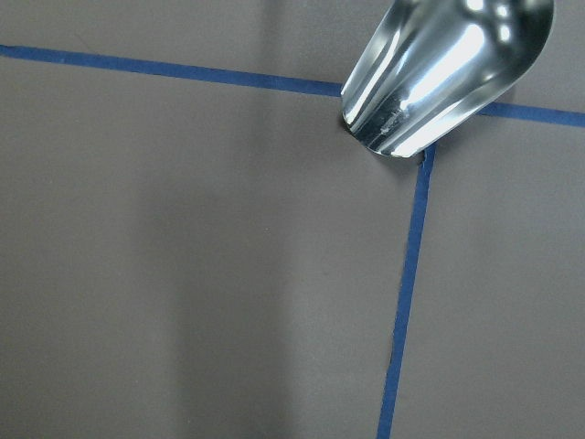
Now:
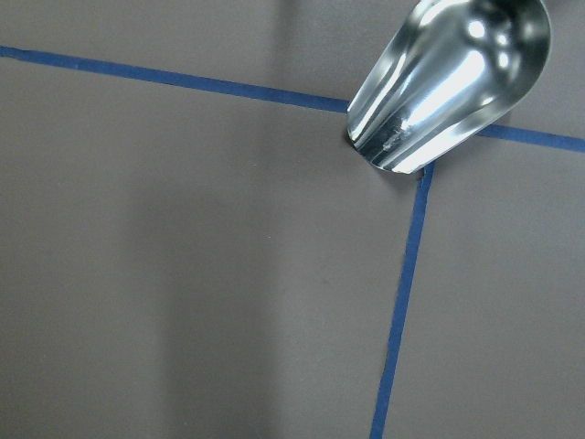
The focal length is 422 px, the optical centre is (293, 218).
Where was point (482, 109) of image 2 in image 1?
[484, 85]
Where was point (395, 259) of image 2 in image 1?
[397, 247]
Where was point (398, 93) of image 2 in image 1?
[395, 73]
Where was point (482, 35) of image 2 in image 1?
[480, 7]
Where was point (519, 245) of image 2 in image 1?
[528, 229]
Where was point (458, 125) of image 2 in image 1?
[459, 104]
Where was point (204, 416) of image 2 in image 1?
[206, 414]
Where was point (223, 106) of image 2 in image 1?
[213, 95]
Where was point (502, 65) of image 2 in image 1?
[503, 38]
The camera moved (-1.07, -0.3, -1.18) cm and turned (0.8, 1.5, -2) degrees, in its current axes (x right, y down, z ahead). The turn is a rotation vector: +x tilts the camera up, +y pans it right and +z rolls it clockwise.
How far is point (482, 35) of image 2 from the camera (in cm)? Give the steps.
Same point in image 1: (480, 7)
Lens distortion: small
With the camera's turn undone = (480, 7) rotated by (-0.8, -1.5, 2) degrees = (473, 23)
Parallax in y = 23 - 35 = -12 px
Pixels from centre = 23 - 218 = -195 px
Depth = (focal length * move down - pixels from centre * move ahead) / parallax = (422 * (-0.3) - (-195) * (-1.18)) / (-12) = (-126.6 - 230.1) / (-12) = -356.7 / (-12) = 29.7 cm
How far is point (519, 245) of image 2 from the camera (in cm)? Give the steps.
Same point in image 1: (528, 229)
Lens distortion: small
With the camera's turn undone = (528, 229) rotated by (-0.8, -1.5, 2) degrees = (513, 243)
Parallax in x = 513 - 519 = -6 px, too small to triangulate
Estimated depth ~ 33.0 cm
